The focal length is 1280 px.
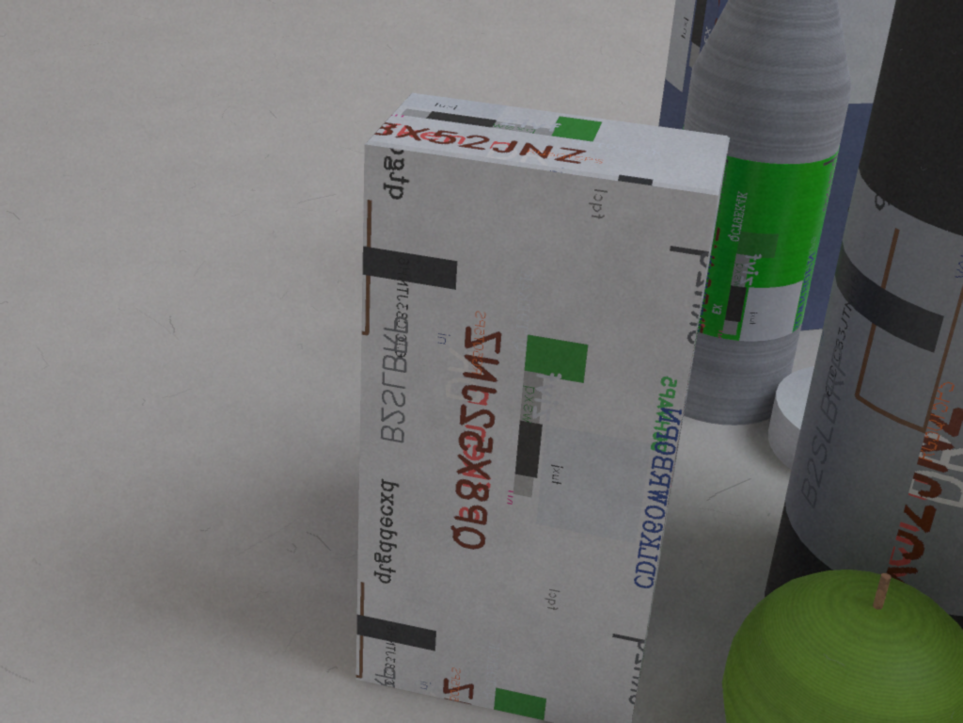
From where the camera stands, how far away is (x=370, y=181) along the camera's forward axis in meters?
0.309

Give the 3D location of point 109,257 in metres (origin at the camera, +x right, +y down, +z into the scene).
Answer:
(-0.183, -0.051, 0.629)

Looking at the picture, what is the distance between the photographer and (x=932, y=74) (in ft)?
1.042

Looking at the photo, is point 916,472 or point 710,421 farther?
point 710,421

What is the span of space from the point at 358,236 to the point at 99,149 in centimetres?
18.9

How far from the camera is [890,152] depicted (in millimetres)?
337

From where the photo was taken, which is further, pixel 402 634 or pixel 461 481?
pixel 402 634

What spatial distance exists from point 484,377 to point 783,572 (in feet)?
0.473

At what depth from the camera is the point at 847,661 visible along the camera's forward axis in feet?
1.064

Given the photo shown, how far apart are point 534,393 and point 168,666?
0.153m

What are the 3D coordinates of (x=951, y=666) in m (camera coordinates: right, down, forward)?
(0.120, 0.078, 0.327)

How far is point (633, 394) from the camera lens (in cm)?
32.0

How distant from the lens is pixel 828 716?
32.1 centimetres

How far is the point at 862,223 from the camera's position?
0.352 m

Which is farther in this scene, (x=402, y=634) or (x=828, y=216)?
(x=828, y=216)

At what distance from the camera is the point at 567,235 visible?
304 mm

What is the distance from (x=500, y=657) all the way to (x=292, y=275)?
29.9 centimetres

